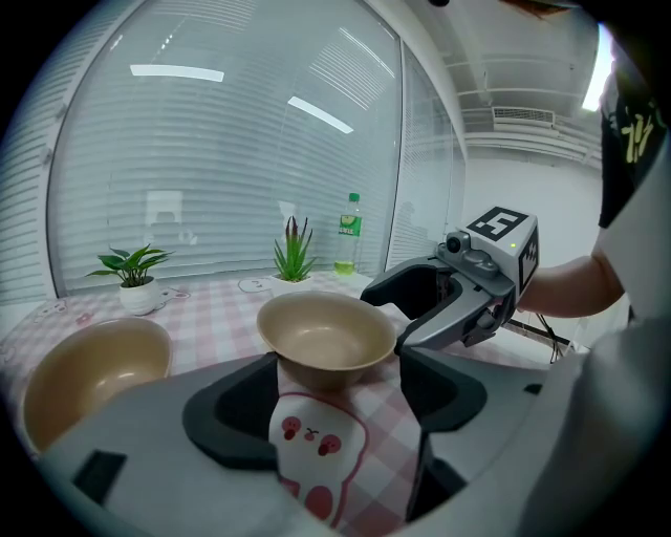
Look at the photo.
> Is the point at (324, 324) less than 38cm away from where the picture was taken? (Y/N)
Y
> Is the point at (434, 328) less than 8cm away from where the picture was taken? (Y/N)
N
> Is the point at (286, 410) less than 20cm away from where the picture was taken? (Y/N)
Y
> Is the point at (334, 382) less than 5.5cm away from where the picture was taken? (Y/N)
N
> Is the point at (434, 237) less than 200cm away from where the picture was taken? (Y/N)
Y
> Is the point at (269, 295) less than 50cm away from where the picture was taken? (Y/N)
Y
